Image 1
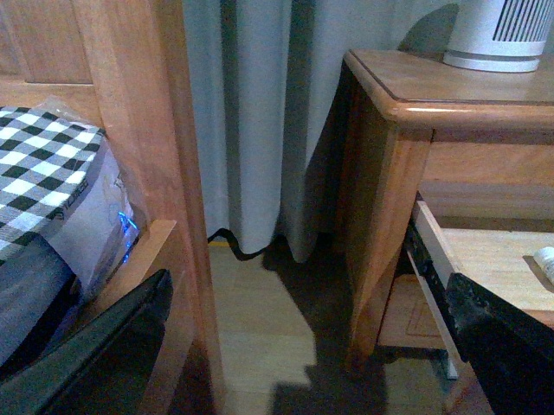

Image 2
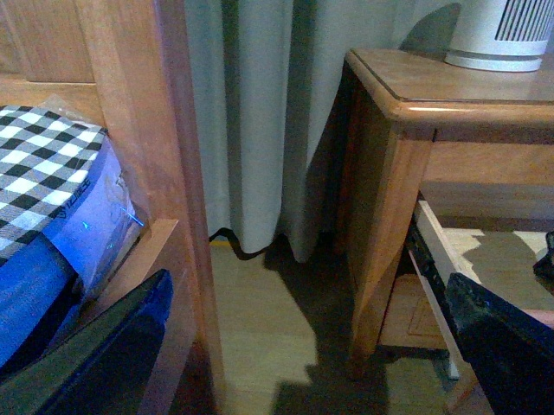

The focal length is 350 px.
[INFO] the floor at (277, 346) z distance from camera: 67.7 cm
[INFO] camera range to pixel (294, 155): 76.0 cm
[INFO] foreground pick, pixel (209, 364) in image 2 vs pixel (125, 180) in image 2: Pixel (125, 180) in image 2
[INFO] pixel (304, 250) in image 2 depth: 87.3 cm
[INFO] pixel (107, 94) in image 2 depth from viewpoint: 25.7 cm
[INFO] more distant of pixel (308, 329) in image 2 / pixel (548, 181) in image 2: Pixel (308, 329) in image 2
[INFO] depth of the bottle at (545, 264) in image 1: 35.8 cm
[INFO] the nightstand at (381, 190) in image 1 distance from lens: 41.3 cm
